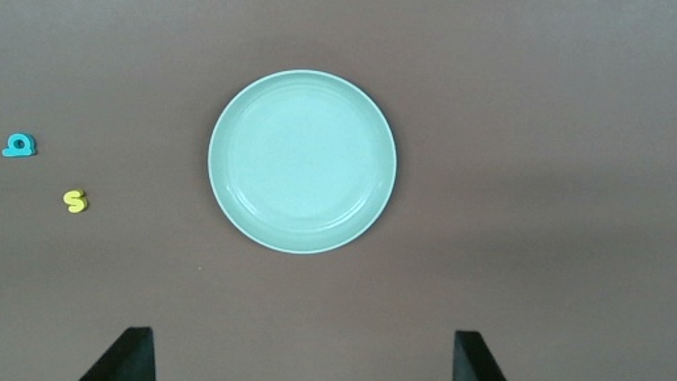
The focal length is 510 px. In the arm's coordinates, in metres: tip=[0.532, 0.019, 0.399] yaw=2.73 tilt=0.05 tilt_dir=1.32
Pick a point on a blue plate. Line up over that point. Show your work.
Blue plate: pixel (303, 158)
Where the gripper would land: (325, 151)
Gap right in the picture: about -0.025 m
Gap up in the picture: about -0.008 m
Picture right, in the arm's axes = (cos(yaw), sin(yaw)) = (cos(2.73), sin(2.73)) = (-0.916, 0.400)
Picture up, in the arm's axes = (-sin(yaw), cos(yaw)) = (-0.400, -0.916)
Move = gap right * picture right + gap up * picture up = -0.025 * (-0.916, 0.400) + (-0.008) * (-0.400, -0.916) = (0.026, -0.003) m
Target = tip + move = (0.532, 0.019) + (0.026, -0.003) = (0.558, 0.016) m
Length of the move = sqrt(0.026^2 + (-0.003)^2) = 0.026 m
Lined up before moving (within 0.02 m)? 0.026 >= 0.02, so no
